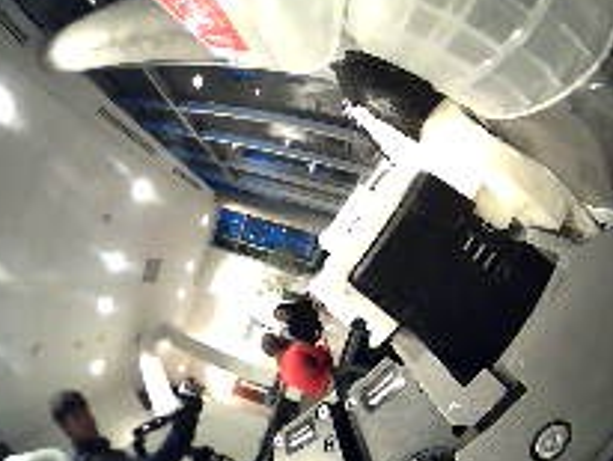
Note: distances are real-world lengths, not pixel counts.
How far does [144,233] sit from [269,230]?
3.493 m

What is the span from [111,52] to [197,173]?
4.363 m

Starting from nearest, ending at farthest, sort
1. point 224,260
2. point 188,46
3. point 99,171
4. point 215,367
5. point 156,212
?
point 188,46
point 99,171
point 156,212
point 215,367
point 224,260

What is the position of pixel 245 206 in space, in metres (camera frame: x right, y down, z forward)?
(-1.622, -0.623, 5.841)

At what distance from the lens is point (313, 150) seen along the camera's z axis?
11.811 feet

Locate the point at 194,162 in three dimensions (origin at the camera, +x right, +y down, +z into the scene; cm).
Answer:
(-283.7, -172.4, 514.5)

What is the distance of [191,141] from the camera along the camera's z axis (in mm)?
4437

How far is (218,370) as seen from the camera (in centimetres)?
534.7

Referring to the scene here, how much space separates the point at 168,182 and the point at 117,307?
108.93 inches

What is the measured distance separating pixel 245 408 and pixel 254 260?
13.872 ft

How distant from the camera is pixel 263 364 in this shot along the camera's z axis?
547.0 cm

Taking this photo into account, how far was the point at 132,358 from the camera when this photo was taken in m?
3.984

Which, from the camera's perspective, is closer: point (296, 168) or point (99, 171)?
point (99, 171)

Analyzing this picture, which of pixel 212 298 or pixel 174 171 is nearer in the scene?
pixel 174 171

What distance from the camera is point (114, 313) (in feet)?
10.958

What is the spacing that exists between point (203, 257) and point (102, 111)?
5.003m

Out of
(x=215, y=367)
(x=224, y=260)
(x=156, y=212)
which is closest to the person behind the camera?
(x=156, y=212)

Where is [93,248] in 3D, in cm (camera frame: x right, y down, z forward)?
(-338.0, 37.6, 267.3)

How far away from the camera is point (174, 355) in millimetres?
5333

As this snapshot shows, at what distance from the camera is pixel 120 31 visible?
835 millimetres

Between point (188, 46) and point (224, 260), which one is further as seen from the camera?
point (224, 260)

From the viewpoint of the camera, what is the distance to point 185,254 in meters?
5.373

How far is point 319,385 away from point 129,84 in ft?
16.095
